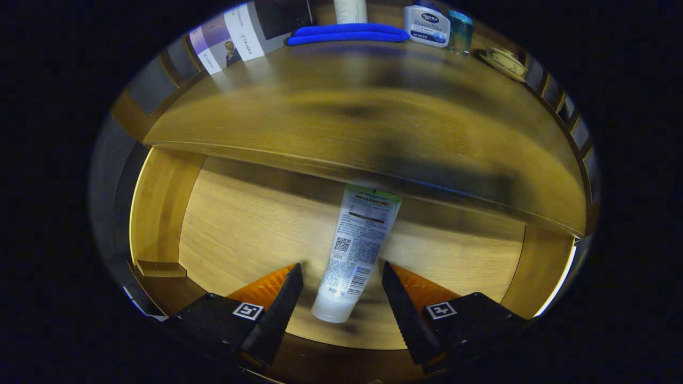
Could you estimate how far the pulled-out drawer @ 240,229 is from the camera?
Approx. 16.9 centimeters.

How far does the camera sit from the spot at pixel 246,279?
Approx. 15.6 centimeters.

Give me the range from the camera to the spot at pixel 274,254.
Approx. 16.3 centimeters.

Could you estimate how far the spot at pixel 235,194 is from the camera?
Approx. 17.9 centimeters.

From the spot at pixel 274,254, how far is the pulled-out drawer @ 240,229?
Approx. 5.2 centimeters.

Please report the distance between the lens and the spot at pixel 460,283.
Approx. 14.8 centimeters.

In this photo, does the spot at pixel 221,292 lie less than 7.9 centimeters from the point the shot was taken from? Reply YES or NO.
NO.

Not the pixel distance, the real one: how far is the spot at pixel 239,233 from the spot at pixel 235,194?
Approx. 5.3 centimeters.

